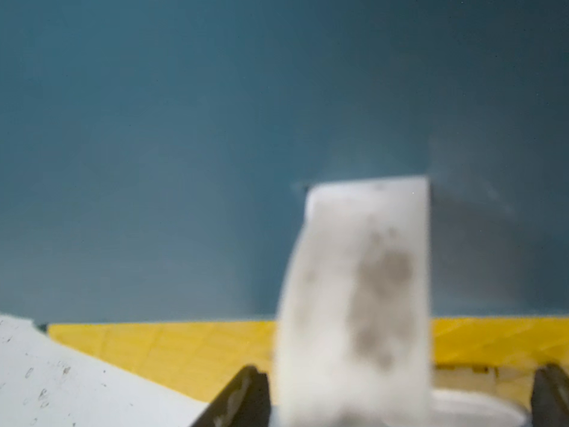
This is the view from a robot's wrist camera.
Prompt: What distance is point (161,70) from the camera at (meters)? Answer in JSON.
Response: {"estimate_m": 0.042}

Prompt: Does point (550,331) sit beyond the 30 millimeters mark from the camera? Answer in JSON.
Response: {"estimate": true}

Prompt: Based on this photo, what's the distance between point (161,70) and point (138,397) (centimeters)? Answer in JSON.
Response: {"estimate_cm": 26.3}

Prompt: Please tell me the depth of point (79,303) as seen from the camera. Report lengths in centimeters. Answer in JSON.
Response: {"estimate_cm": 9.3}

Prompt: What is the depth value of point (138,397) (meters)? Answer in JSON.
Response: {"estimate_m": 0.274}

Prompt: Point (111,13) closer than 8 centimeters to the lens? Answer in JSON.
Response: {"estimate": true}

